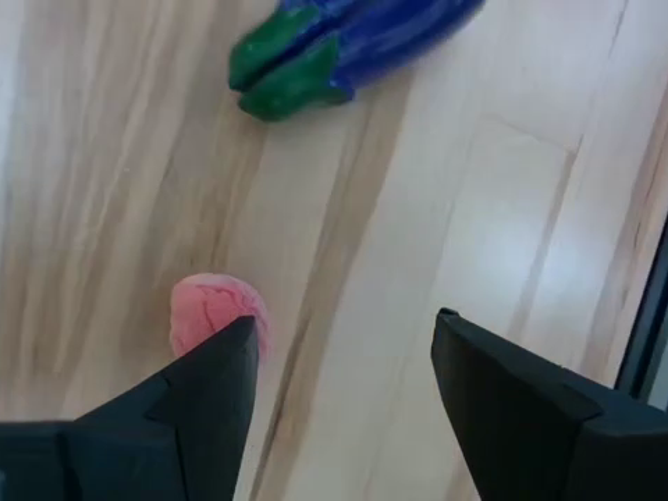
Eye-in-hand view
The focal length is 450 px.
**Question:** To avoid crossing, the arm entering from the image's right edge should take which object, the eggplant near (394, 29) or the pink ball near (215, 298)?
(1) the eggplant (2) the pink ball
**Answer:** (1)

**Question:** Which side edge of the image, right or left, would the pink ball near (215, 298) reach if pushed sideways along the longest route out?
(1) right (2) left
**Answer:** (1)

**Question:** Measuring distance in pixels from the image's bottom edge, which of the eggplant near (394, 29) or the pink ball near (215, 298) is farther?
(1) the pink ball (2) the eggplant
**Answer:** (2)

